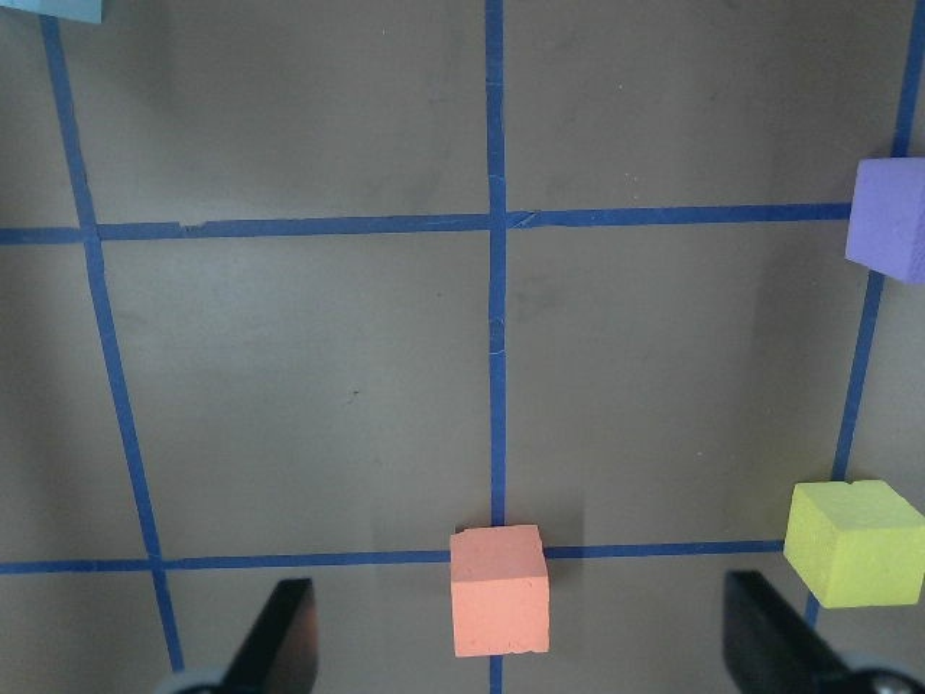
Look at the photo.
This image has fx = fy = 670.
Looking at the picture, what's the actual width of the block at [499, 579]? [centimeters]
6.0 centimeters
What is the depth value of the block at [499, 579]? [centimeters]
41.7 centimeters
